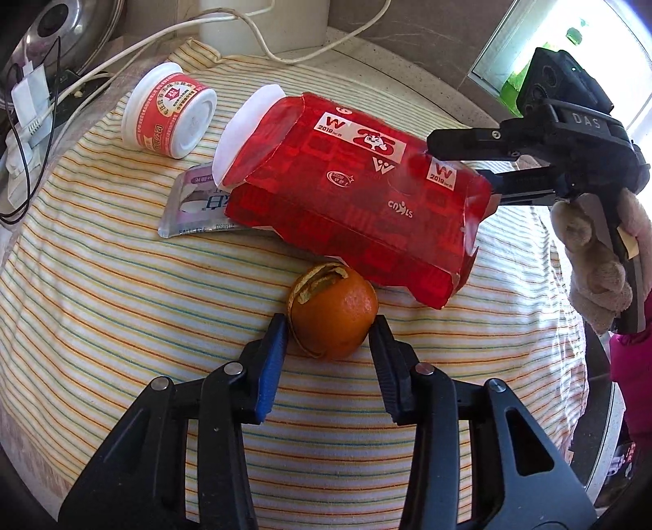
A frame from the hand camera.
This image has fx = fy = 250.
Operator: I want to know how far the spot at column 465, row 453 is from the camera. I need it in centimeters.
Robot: 9.7 cm
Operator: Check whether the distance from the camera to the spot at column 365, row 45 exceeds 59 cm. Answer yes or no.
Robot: no
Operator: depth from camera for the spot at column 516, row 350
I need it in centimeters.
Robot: 13.4 cm
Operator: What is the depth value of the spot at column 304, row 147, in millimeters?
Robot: 114 mm
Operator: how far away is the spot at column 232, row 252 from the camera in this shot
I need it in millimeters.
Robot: 127 mm
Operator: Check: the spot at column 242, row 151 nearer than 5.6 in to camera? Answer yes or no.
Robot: yes
